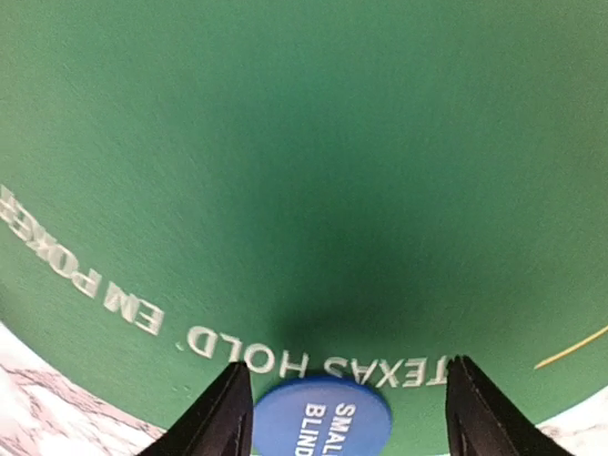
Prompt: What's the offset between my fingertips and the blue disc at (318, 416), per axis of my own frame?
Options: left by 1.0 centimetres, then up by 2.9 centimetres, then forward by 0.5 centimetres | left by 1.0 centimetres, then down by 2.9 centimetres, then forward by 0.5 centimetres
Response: left by 1.0 centimetres, then down by 2.9 centimetres, then forward by 0.5 centimetres

